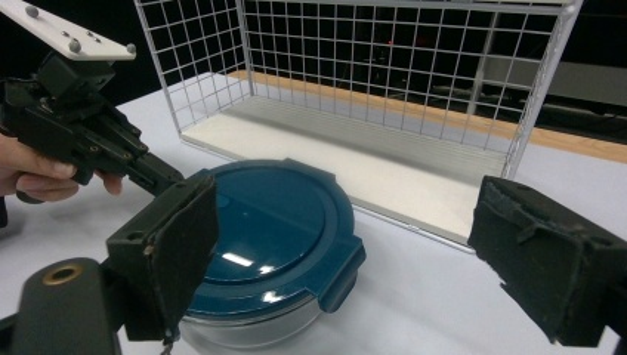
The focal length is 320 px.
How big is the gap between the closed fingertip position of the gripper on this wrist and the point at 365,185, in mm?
231

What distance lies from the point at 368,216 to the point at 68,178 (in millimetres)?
260

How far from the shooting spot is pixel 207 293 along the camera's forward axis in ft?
0.58

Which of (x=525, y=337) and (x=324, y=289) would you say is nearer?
(x=324, y=289)

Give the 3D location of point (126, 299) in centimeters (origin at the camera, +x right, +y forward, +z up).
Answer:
(-3.7, 6.4, -2.4)

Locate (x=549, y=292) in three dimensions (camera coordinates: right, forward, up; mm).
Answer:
(52, 70, -25)

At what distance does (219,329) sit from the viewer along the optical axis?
0.573 ft

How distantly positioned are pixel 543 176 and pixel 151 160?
40.6cm

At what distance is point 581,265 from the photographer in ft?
0.21

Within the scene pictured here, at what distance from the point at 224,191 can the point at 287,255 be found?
0.08 metres

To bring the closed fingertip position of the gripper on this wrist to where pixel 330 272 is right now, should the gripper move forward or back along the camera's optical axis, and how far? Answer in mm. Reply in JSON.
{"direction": "forward", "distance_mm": 70}

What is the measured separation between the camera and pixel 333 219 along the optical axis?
0.719 ft

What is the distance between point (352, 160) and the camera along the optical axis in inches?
14.83

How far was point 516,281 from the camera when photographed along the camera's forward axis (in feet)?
0.26

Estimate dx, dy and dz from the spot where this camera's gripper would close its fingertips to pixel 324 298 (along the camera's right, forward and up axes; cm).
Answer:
(-0.3, 6.2, -5.9)

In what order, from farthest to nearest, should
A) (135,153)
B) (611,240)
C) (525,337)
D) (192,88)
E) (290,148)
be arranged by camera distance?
(192,88), (290,148), (135,153), (525,337), (611,240)

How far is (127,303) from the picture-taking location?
2.52 inches

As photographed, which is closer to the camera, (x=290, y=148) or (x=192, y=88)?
(x=290, y=148)

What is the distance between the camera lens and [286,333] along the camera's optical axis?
0.20 m

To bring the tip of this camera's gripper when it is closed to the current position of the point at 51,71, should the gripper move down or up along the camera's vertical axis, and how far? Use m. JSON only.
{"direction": "up", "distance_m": 0.083}

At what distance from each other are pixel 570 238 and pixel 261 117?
44.5cm

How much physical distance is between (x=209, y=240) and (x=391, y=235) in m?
0.23

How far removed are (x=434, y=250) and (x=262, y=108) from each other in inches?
13.28

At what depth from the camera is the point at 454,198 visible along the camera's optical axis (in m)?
0.31

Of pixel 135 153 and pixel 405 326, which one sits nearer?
pixel 405 326

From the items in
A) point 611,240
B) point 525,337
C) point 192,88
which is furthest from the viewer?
point 192,88

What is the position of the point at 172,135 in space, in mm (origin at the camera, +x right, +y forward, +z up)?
(-208, 474, 62)
